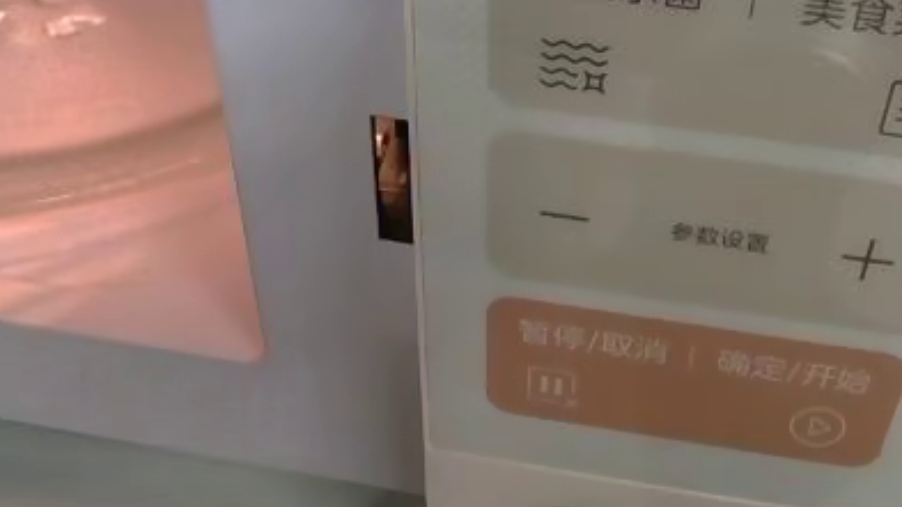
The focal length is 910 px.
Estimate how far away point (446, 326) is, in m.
0.131
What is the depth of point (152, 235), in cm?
21.3
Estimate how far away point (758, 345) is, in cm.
12.4
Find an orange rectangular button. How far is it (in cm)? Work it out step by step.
Position in the image: (602, 370)
Endpoints: (490, 354), (894, 414)
Size in the image = √((894 − 490)² + (414 − 354)²) = 408 px
True size ≈ 5.8 cm
Distance = focal length × true size ÷ size in the image = 910 × 5.8 ÷ 408 = 12.9 cm
